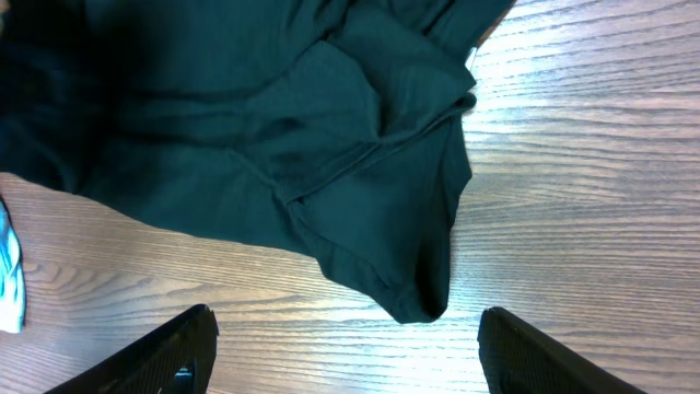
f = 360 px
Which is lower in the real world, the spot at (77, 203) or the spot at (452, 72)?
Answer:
the spot at (77, 203)
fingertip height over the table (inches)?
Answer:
7.7 in
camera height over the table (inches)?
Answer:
10.9 in
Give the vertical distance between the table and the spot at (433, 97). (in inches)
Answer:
1.5 in
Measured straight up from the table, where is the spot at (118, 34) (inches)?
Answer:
0.8 in
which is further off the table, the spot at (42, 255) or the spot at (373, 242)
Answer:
the spot at (373, 242)
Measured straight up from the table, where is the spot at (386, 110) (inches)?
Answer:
1.4 in
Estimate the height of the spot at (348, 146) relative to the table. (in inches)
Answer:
0.8 in
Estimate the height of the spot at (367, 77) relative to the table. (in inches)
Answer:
1.5 in
